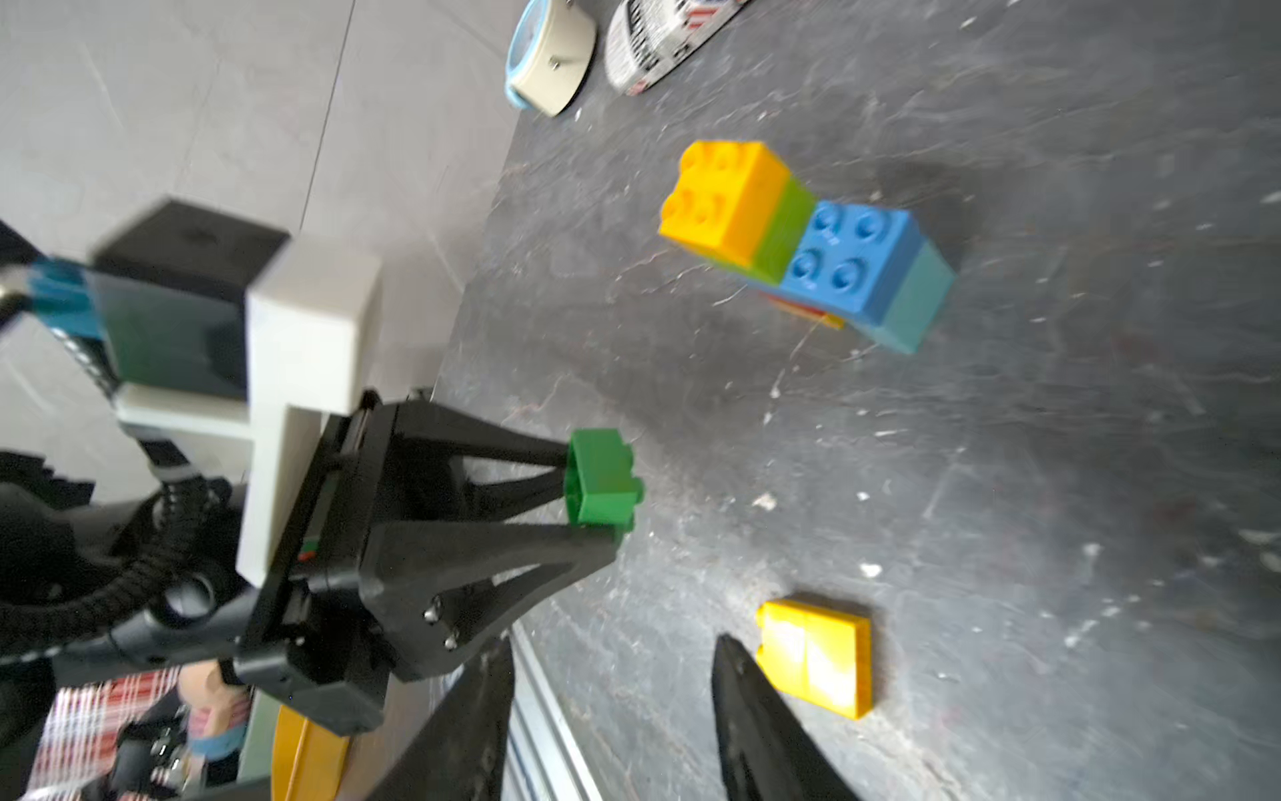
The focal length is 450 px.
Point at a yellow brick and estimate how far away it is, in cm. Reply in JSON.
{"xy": [722, 201], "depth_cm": 14.7}
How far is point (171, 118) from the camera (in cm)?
43.7
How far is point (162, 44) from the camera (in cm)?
41.4
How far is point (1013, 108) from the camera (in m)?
0.17
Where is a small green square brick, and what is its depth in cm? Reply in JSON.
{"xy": [602, 488], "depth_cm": 16.1}
